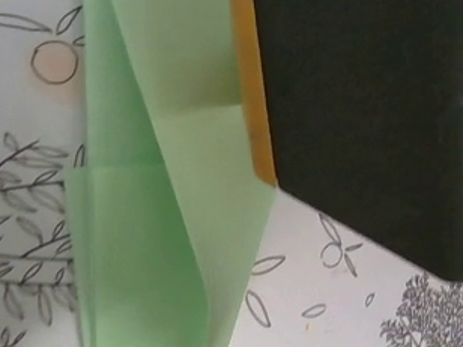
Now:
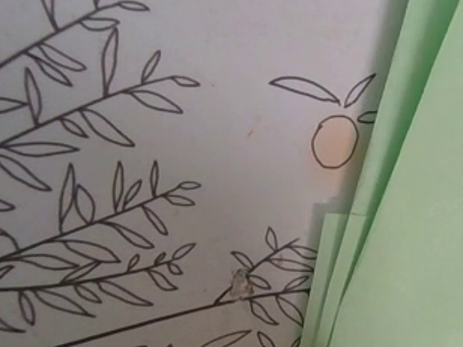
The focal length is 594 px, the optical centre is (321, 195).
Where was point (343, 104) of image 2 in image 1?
[55, 32]
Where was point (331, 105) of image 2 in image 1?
[43, 34]
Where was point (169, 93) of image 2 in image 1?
out of view
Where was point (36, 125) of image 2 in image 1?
out of view
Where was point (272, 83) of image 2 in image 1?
out of view
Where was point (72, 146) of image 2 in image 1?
out of view
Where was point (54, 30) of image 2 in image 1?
out of view
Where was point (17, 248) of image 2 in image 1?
out of view
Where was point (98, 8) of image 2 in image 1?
out of view
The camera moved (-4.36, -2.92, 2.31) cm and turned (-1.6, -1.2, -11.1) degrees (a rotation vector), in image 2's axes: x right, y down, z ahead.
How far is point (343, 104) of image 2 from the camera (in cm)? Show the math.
In image 1: (55, 32)
Lens distortion: small
Corrected for the turn = (55, 32) rotated by (1.6, 1.2, 11.1) degrees = (105, -32)
Parallax in x = 105 - 343 = -238 px
Pixels from centre = 105 - 321 = -216 px
Depth = (focal length × move right - pixels from centre × move ahead) / parallax = (594 × (-4.36) - (-216) × 2.31) / (-238) = (-2589.84 - (-498.96)) / (-238) = -2090.88 / (-238) = 8.8 cm
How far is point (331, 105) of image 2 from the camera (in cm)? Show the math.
In image 1: (43, 34)
Lens distortion: small
Corrected for the turn = (43, 34) rotated by (1.6, 1.2, 11.1) degrees = (93, -32)
Parallax in x = 93 - 331 = -238 px
Pixels from centre = 93 - 321 = -228 px
Depth = (focal length × move right - pixels from centre × move ahead) / parallax = (594 × (-4.36) - (-228) × 2.31) / (-238) = (-2589.84 - (-526.68)) / (-238) = -2063.16 / (-238) = 8.7 cm
